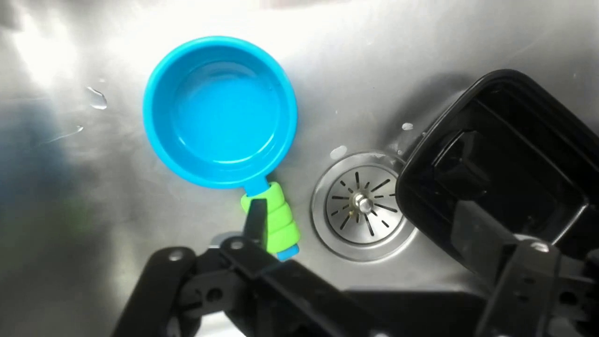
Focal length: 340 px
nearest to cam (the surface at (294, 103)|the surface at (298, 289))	the surface at (298, 289)
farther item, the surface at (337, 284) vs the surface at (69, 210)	the surface at (337, 284)
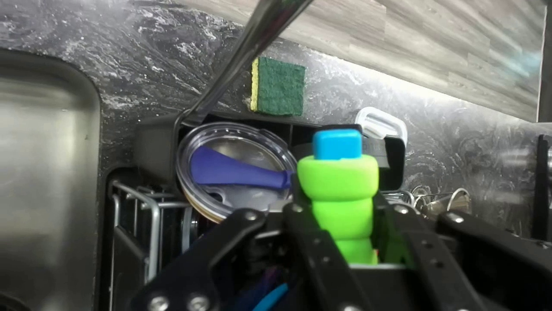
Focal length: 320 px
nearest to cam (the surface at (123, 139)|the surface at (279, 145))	the surface at (279, 145)
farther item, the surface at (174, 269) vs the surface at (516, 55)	the surface at (516, 55)
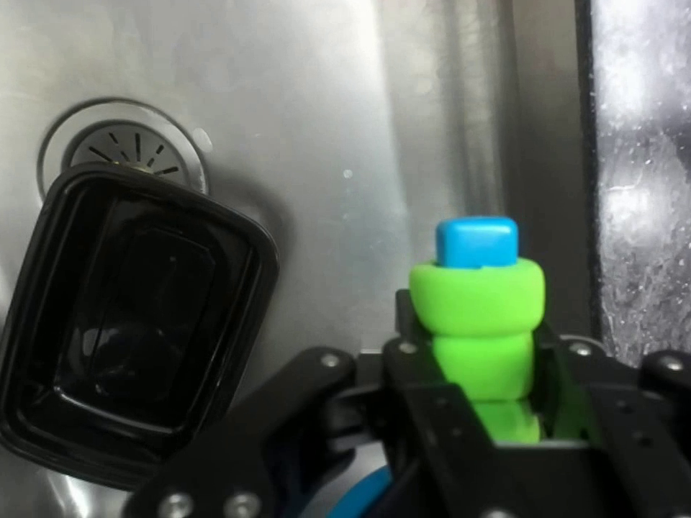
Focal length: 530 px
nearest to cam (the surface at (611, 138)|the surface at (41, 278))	the surface at (611, 138)
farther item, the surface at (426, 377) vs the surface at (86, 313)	the surface at (86, 313)
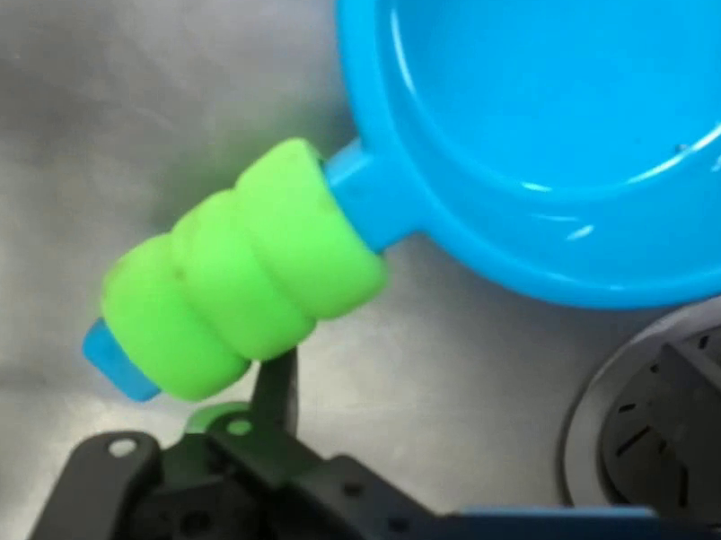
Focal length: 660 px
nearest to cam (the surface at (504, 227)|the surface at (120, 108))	the surface at (504, 227)
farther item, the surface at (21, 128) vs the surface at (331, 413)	the surface at (331, 413)
